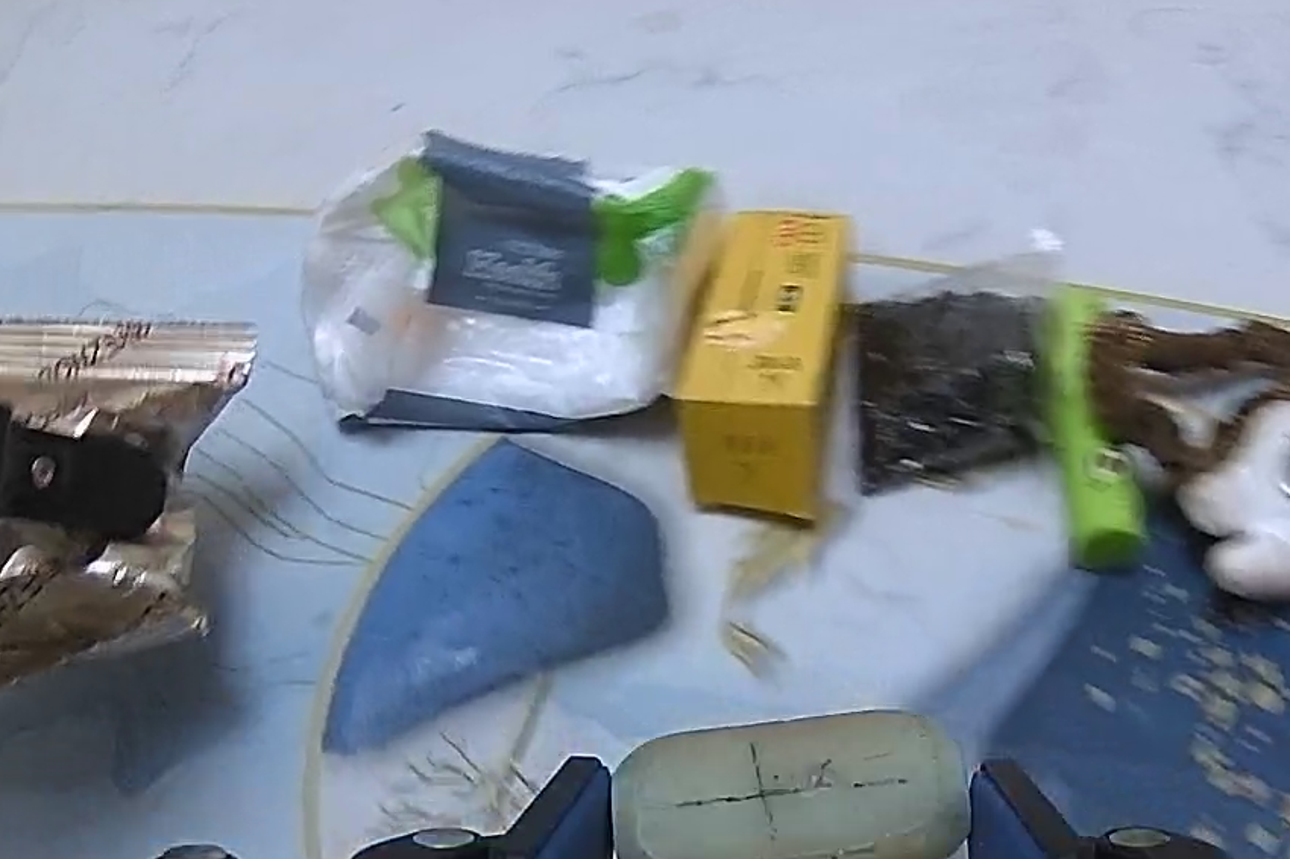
Q: Which way should the dark bag near 940,398 slide to get farther from the centre of the photo, right or left?
A: Right.
Q: If motion from the green tube's position to the white tissue pack's position continued one more equal step, would it end up to the left or right of the white tissue pack?
A: Left.
Q: To widen the gap between the green tube and the pale green soap bar by nudging only the pale green soap bar, which side of the pale green soap bar do you touch, right or left, in the camera's view?
A: Right.
Q: Would an on-camera flash light the white tissue pack more strongly than the pale green soap bar?
A: No.
Q: Would cropping away the left half of this picture keep the part of the dark bag near 940,398 in view?
A: Yes.
Q: Picture this frame reflected across its vertical center line. On which side of the white tissue pack, left or right, does the pale green soap bar land?
A: Left.
